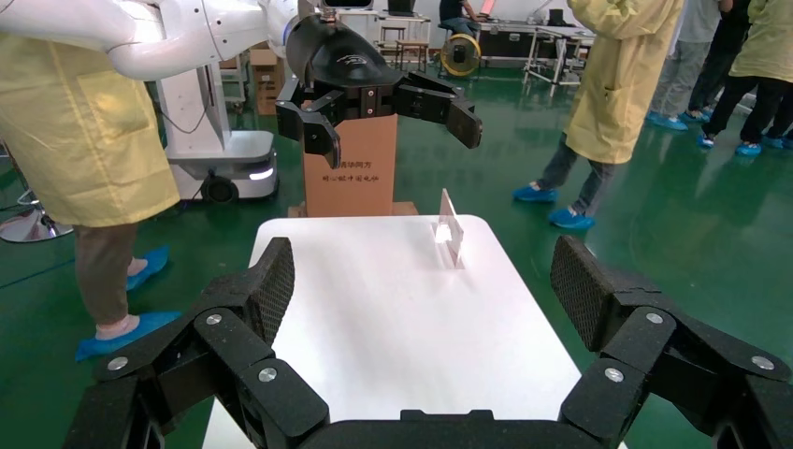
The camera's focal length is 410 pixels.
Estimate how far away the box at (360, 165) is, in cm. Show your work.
True size ~ 35.6 cm
Edges: (303, 166), (395, 165)
Size in pixels = sqrt((395 - 303)**2 + (166 - 165)**2) = 92 px
Distance = focal length * true size / size in pixels = 410 * 35.6 / 92 = 158.7 cm
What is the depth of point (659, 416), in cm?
133.7
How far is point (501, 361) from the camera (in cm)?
66.2
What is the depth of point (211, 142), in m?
2.24
